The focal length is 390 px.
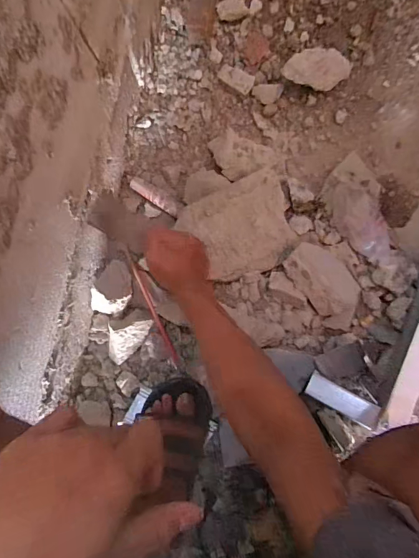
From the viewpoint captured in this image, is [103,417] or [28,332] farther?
[103,417]

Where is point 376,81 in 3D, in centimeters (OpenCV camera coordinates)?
(29.6, -35.0, 69.0)

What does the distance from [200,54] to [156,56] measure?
0.265 ft

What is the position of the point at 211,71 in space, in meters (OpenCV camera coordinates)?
(0.003, -0.381, 0.712)

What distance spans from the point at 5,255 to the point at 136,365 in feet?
1.102

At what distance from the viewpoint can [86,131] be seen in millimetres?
514

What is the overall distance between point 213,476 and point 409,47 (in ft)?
2.693

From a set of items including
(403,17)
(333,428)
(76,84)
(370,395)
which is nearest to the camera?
(76,84)

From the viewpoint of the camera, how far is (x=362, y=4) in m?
0.691

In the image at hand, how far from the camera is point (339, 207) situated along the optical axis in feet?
2.060

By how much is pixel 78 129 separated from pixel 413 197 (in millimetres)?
539

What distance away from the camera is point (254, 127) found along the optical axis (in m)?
0.697

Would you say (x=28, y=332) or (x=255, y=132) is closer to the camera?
(x=28, y=332)

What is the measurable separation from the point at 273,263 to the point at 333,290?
0.104 meters

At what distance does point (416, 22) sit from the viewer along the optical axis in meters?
0.690

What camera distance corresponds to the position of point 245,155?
2.108 ft

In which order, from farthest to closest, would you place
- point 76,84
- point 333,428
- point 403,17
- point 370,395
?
point 403,17 → point 370,395 → point 333,428 → point 76,84

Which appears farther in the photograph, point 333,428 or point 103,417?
point 103,417

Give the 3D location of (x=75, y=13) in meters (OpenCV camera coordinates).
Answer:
(-0.147, -0.292, 0.427)

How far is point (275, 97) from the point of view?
0.687 m

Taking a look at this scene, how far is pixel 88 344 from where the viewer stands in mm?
672

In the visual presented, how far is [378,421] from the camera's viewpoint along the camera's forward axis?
539 mm

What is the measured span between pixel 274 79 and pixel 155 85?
217 millimetres
